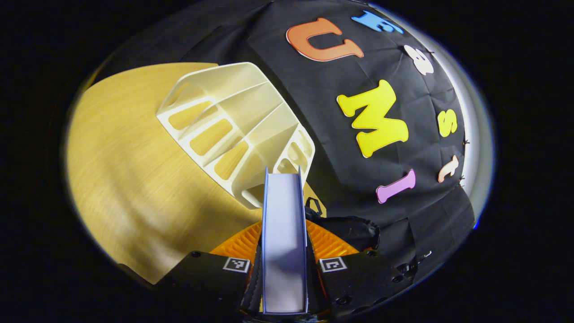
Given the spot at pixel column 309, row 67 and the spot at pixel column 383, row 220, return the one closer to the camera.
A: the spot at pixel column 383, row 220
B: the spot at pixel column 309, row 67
B

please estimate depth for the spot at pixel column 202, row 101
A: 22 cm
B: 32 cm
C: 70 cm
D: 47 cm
B

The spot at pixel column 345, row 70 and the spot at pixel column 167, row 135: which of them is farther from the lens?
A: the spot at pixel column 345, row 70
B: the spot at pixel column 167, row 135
A

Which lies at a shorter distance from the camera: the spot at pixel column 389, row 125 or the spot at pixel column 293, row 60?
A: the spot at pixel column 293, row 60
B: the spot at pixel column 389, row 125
A

